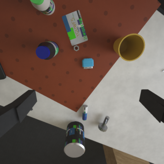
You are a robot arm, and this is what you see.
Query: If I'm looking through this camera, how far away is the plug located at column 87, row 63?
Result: 359 mm.
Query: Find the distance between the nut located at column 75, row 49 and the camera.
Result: 344 mm.
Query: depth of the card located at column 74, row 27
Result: 327 mm.
